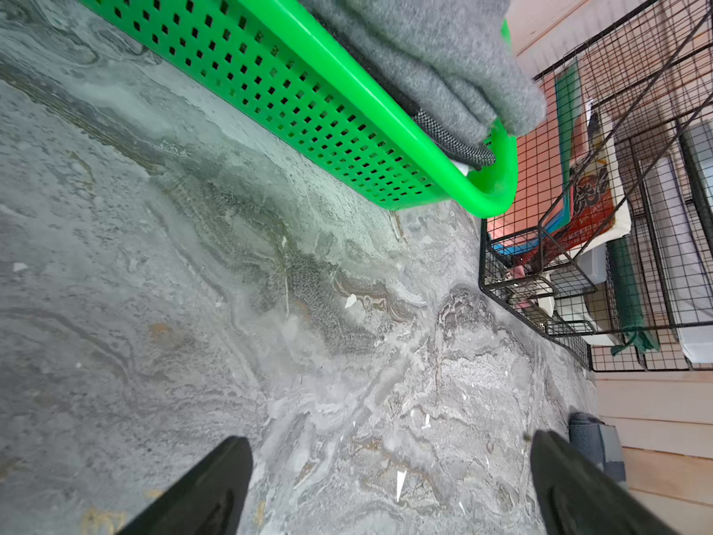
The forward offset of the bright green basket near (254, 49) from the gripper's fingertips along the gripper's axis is 10.0 cm.
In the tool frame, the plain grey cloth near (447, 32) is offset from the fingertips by 2.7 cm to the right, 12.0 cm up and 11.6 cm forward.
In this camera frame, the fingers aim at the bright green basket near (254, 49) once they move up.
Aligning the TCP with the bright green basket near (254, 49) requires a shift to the left.
